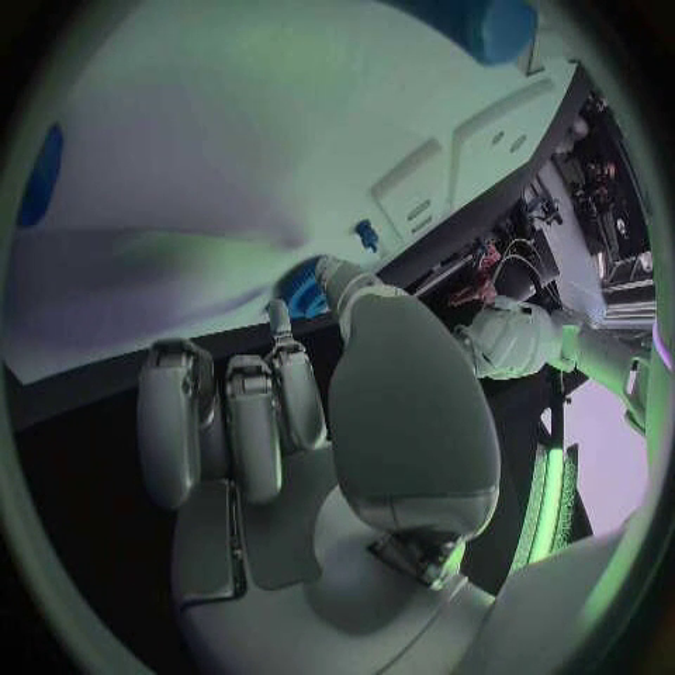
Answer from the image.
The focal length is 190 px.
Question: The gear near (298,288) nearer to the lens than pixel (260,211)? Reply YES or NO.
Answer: NO

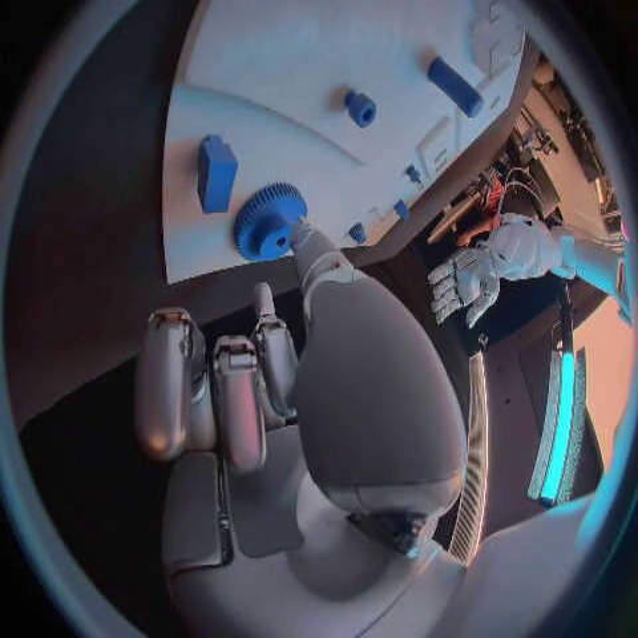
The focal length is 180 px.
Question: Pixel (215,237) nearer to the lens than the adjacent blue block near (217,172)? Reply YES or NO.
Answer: NO

